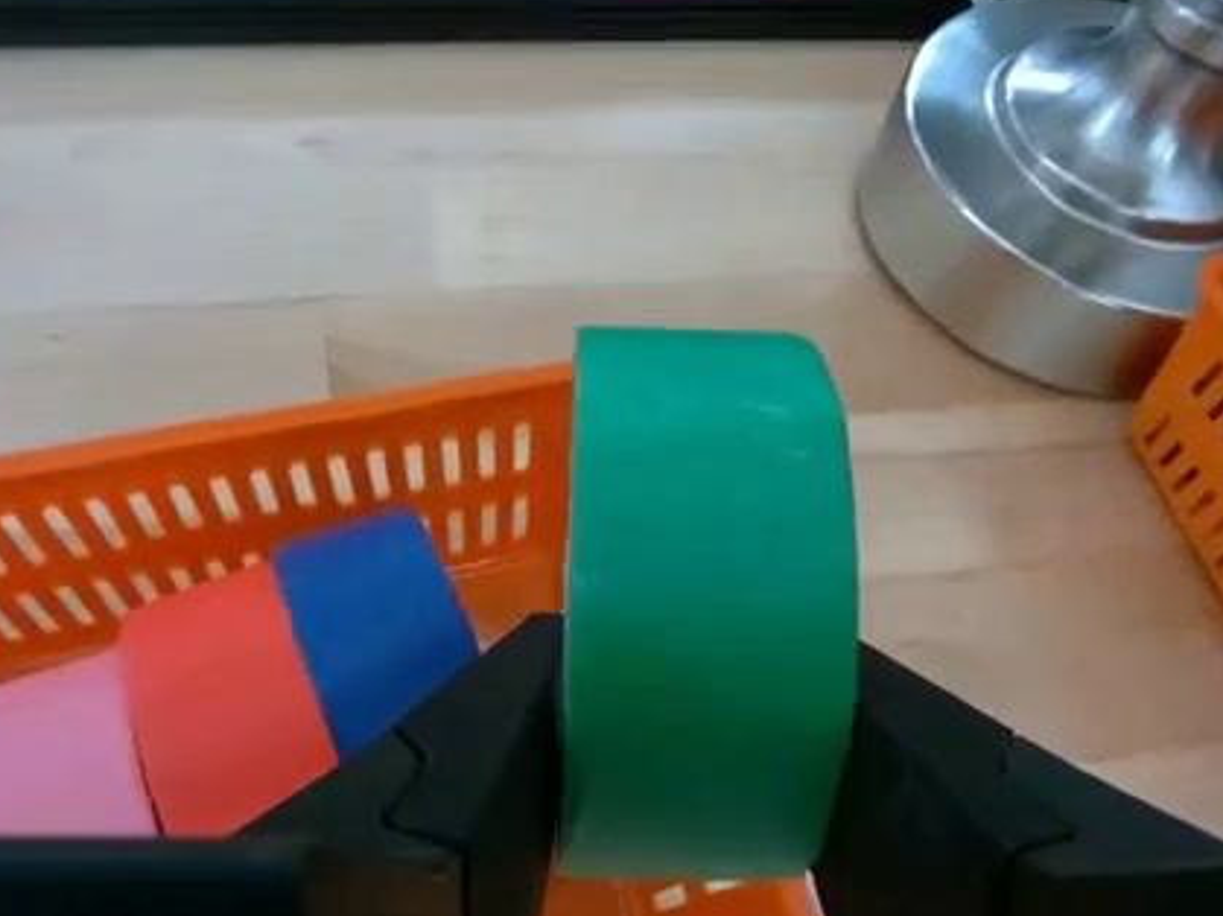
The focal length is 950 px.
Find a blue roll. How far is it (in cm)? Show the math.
Location: (380, 622)
Edge pixels: (305, 654), (456, 600)
Apparent size = √((456 − 305)² + (654 − 600)²) = 160 px
Actual size ≈ 2.3 cm
Distance from the camera = focal length × actual size ÷ apparent size = 950 × 2.3 ÷ 160 = 13.7 cm
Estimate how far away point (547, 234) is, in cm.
26.8
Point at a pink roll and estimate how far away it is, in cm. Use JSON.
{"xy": [42, 777], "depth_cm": 13.0}
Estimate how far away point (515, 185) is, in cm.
27.5
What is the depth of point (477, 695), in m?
0.082
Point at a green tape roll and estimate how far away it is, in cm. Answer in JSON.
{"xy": [710, 558], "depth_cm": 8.2}
